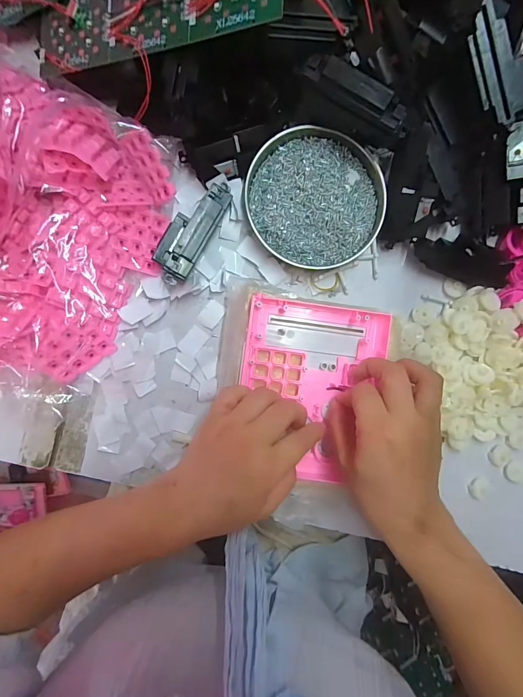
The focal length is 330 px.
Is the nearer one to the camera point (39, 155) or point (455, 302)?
point (39, 155)

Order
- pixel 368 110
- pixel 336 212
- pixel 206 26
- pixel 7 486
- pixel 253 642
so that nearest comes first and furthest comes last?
pixel 253 642 → pixel 206 26 → pixel 368 110 → pixel 336 212 → pixel 7 486

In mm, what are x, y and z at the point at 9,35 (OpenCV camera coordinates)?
(-240, -298, 319)

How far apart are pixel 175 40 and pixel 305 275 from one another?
0.710 ft

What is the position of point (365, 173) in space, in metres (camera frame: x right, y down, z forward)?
(0.105, -0.178, 0.341)

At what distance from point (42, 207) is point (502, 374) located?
1.546ft

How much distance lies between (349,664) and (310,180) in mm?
400

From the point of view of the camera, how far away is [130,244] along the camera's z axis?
328 millimetres

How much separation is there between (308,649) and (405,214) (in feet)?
1.23

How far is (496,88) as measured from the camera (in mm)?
283

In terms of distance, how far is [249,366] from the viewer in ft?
1.04

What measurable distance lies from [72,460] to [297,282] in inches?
11.55

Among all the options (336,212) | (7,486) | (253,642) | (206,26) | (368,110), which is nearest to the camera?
(253,642)

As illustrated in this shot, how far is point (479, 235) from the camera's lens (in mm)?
344

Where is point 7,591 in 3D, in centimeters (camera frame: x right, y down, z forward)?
(-19.5, 18.6, 25.6)

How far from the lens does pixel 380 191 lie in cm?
33.7

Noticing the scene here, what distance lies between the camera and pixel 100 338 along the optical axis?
12.56 inches

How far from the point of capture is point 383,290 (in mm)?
360

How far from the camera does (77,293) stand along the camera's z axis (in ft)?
0.98

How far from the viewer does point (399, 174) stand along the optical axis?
312 mm

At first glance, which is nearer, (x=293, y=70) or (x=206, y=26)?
(x=206, y=26)

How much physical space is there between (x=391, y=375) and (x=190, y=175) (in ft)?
0.91
